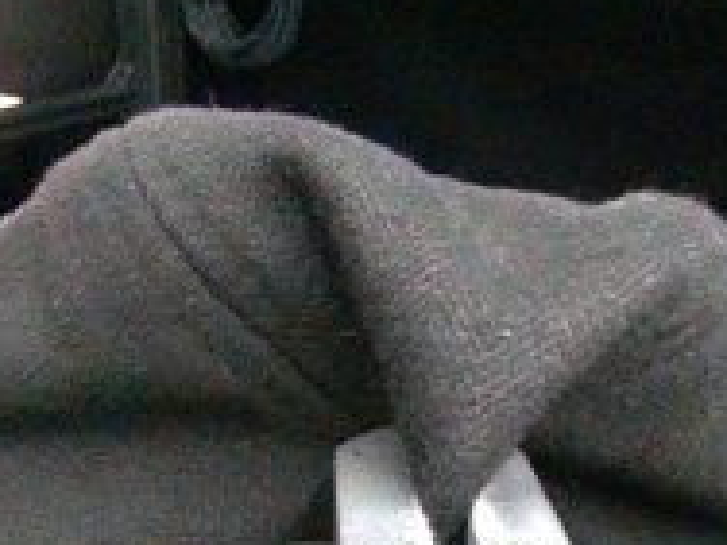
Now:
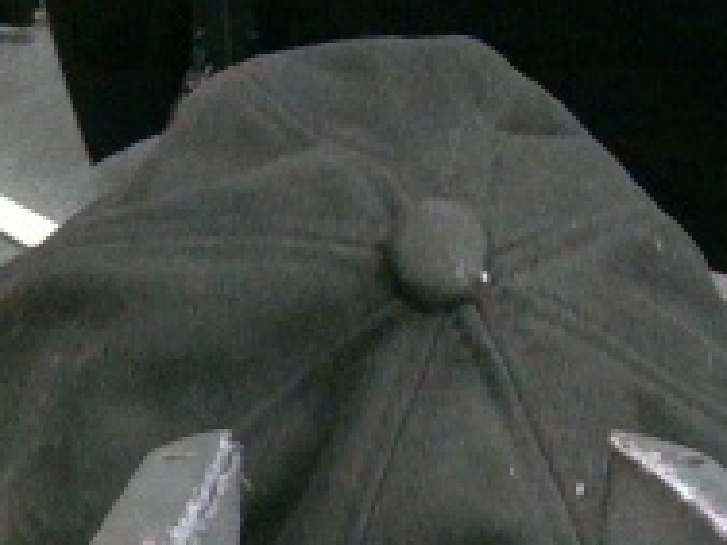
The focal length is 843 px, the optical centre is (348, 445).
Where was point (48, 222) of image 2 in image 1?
hidden
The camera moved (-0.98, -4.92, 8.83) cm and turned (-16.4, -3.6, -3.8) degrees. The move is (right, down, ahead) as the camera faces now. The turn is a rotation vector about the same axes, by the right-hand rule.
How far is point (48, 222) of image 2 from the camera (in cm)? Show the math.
Same point in image 1: hidden, so can't triangulate
Depth by eye: about 160.1 cm
